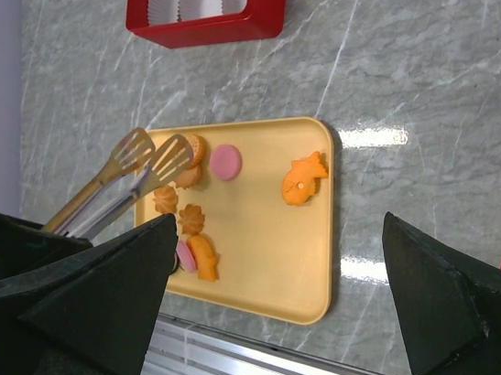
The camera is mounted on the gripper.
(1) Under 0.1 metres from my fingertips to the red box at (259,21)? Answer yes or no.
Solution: No
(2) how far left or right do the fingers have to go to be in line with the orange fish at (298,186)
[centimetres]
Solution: Right: 1.3 centimetres
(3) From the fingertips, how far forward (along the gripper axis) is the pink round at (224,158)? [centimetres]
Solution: 21.9 centimetres
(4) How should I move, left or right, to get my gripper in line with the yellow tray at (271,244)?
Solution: Left
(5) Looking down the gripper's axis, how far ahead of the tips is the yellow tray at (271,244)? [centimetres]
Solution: 12.5 centimetres
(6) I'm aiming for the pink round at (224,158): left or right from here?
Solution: Left
